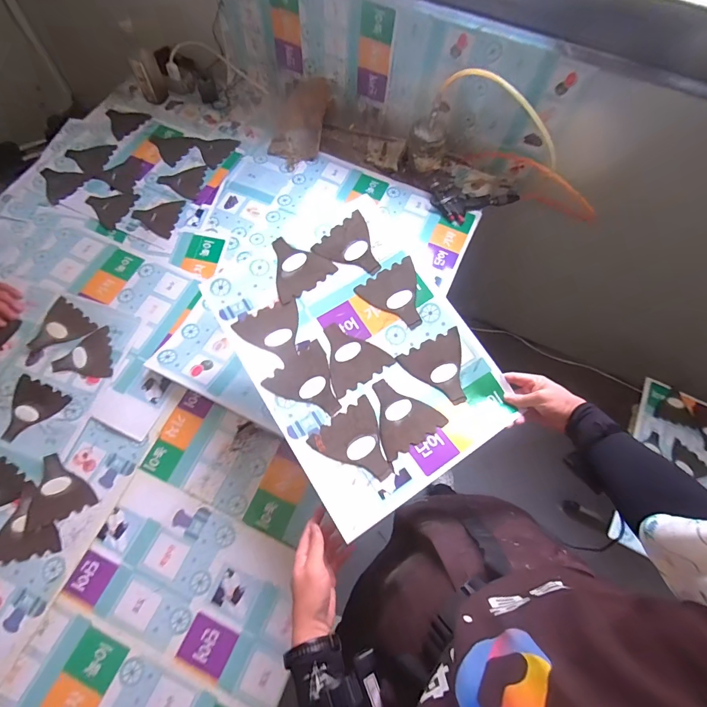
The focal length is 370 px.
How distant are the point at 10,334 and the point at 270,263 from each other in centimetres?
62.8

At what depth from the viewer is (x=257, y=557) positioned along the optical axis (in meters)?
0.686

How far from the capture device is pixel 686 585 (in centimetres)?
29.1

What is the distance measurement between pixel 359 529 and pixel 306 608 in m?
0.116

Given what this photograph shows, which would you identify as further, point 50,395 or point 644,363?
point 644,363

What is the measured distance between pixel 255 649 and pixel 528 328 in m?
1.358

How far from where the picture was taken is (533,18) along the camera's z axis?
69.7 cm

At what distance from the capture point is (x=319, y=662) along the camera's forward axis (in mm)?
452

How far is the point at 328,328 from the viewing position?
2.214 feet

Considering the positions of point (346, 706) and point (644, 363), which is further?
point (644, 363)

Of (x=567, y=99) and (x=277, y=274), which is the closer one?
(x=277, y=274)

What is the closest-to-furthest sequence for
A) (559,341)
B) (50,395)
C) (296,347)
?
(296,347) < (50,395) < (559,341)

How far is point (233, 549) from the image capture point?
0.688 m

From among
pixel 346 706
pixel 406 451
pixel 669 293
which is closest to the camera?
pixel 346 706

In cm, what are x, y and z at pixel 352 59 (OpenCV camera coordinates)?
(-0.2, -72.2, 91.6)

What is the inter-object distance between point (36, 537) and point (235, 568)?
1.207 feet

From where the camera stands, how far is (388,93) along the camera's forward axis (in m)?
0.945

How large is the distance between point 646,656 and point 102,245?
1.124 metres

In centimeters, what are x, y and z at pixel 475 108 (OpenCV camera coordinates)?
(28.4, -56.8, 86.6)

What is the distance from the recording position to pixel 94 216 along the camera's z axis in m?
0.937

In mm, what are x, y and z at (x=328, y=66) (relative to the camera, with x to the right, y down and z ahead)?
(-63, -731, 951)

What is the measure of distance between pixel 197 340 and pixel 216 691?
2.063ft

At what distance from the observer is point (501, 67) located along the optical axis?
78.3 cm
